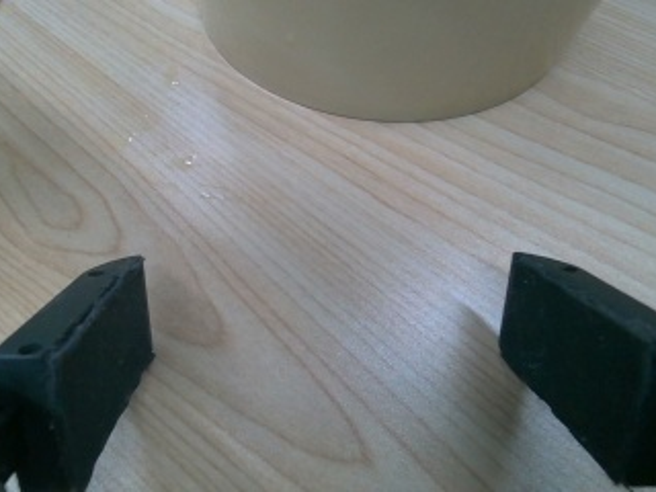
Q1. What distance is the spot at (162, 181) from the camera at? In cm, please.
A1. It's about 12.0 centimeters away.

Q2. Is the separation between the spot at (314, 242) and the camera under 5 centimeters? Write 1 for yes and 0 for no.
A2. 0

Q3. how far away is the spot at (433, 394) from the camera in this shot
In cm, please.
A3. Looks like 9.8 centimeters.

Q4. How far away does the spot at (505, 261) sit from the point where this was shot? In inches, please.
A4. About 4.6 inches.

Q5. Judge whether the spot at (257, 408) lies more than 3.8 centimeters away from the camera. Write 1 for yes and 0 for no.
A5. 1

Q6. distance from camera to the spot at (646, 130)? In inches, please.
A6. About 5.6 inches.

